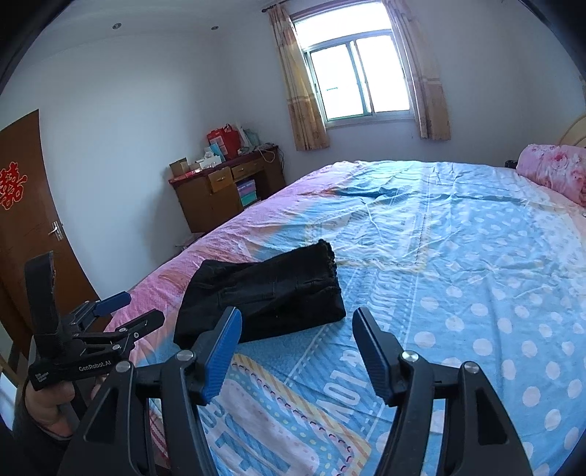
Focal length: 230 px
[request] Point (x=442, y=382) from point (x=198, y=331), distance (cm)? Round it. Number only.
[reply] 34
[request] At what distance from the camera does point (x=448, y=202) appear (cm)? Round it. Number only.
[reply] 57
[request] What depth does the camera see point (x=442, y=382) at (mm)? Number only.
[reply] 60
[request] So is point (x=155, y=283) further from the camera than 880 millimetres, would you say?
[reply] nope
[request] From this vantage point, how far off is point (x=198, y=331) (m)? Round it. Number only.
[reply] 0.32
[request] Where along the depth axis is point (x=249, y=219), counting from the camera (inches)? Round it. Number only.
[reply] 28
